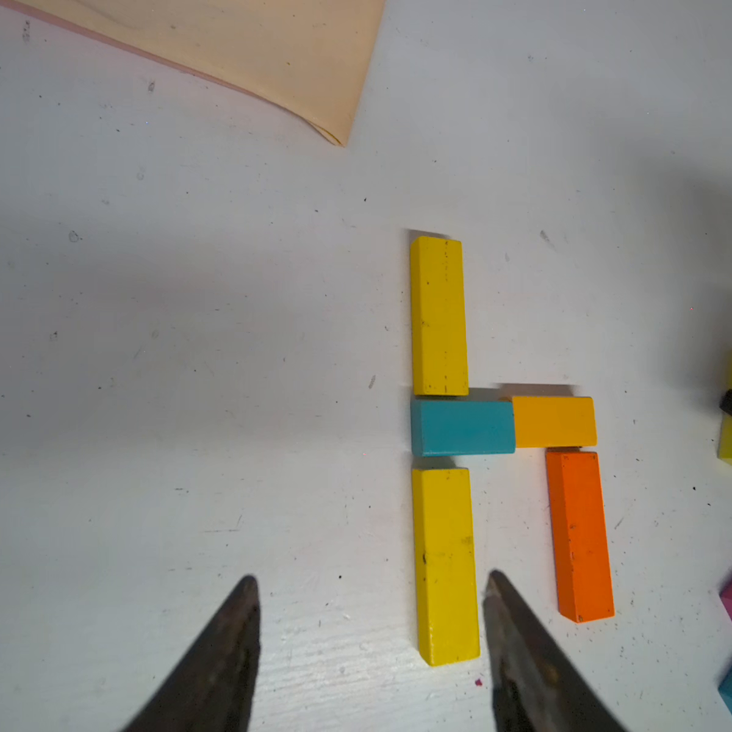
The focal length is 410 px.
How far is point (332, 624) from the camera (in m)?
0.210
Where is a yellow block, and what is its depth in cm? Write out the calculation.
Position in the image: (441, 499)
Edges: (416, 568), (474, 565)
Apparent size = √((474 − 416)² + (568 − 565)²) = 58 px
Actual size ≈ 3.2 cm
Distance = focal length × actual size ÷ apparent size = 410 × 3.2 ÷ 58 = 22.6 cm
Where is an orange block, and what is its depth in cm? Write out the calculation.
Position in the image: (572, 468)
Edges: (553, 537), (605, 532)
Apparent size = √((605 − 553)² + (537 − 532)²) = 52 px
Actual size ≈ 3.2 cm
Distance = focal length × actual size ÷ apparent size = 410 × 3.2 ÷ 52 = 25.2 cm
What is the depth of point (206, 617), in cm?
19.5
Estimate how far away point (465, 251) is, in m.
0.272
